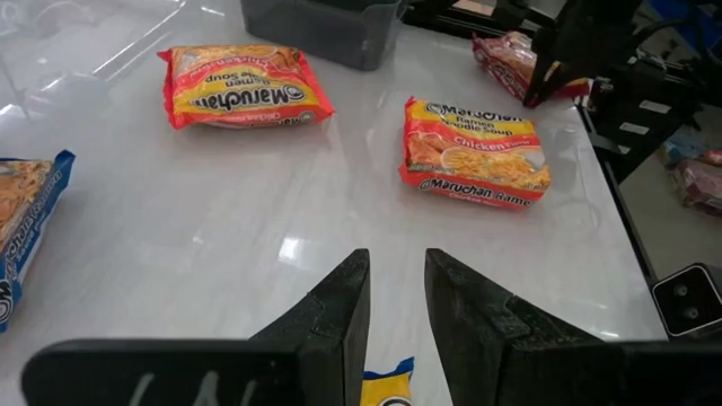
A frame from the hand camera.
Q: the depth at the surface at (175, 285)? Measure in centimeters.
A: About 23.1 cm.
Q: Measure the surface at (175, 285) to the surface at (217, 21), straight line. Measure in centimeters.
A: About 37.0 cm.
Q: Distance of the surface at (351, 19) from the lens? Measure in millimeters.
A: About 394 mm.
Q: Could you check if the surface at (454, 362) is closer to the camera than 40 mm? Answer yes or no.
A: No.
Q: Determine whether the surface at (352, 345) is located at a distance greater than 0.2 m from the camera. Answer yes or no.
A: No.
